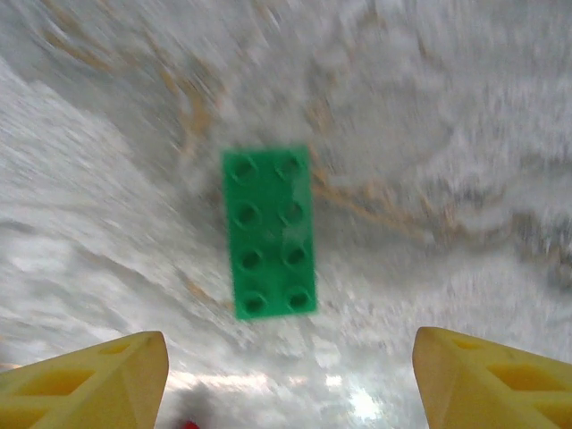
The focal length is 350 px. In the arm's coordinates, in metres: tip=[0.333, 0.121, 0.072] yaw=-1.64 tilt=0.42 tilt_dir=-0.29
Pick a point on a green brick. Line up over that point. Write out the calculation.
Green brick: pixel (266, 180)
Going straight down, the gripper lands at: (281, 307)
Offset right in the image ≈ -0.004 m
Offset up in the image ≈ 0.047 m
Image right, in the arm's axes = (cos(yaw), sin(yaw)) = (cos(-1.64), sin(-1.64)) = (-0.069, -0.998)
Image up, in the arm's axes = (-sin(yaw), cos(yaw)) = (0.998, -0.069)
Move = offset right × image right + offset up × image up = -0.004 × (-0.069, -0.998) + 0.047 × (0.998, -0.069) = (0.047, 0.001) m
Target = tip + move = (0.333, 0.121) + (0.047, 0.001) = (0.380, 0.122) m
Length of the move = √(0.047² + 0.001²) = 0.047 m
Lined up to begin with (within 0.02 m)? 0.047 ≥ 0.02, so no
